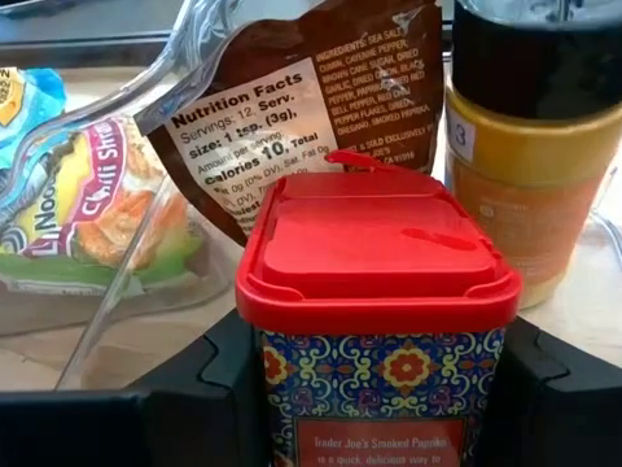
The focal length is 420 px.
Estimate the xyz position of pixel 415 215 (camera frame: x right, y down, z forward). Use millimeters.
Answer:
(20, -3, 79)

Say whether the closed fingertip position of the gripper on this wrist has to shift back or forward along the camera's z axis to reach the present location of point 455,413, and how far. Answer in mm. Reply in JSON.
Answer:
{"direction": "back", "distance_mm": 41}

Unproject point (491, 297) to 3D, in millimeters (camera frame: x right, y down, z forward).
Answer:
(27, 9, 61)

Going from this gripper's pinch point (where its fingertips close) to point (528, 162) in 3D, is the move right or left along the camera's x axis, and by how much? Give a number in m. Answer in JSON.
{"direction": "right", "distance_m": 0.041}

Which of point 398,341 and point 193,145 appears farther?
point 193,145

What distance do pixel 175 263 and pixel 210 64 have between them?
97mm

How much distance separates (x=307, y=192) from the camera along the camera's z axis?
90 millimetres

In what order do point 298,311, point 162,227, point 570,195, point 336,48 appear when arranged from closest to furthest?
1. point 298,311
2. point 336,48
3. point 570,195
4. point 162,227

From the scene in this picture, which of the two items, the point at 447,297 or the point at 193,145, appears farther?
the point at 193,145

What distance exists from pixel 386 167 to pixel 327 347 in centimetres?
5.4

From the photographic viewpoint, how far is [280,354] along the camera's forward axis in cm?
6.5

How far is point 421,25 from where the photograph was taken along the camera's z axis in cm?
9.1

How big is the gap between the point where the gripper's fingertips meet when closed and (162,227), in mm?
95

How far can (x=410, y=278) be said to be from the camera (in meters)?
0.06

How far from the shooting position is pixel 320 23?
0.295 feet

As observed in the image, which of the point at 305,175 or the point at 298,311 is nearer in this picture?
the point at 298,311

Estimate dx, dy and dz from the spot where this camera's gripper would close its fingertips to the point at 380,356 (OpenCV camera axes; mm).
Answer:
(-4, 0, -44)

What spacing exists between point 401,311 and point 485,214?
7.7cm

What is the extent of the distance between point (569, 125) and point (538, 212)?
2.8cm

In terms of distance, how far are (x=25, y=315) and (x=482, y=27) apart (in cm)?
20.8

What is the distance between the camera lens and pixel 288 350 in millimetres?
65

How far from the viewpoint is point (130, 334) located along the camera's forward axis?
16.8 cm

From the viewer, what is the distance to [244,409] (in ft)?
0.21

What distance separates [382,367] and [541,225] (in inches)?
3.26

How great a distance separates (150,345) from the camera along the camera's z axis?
162 millimetres

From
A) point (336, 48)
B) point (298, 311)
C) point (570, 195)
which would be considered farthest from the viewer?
point (570, 195)

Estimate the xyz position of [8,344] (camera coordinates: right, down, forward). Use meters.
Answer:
(-0.126, 0.046, 0.179)
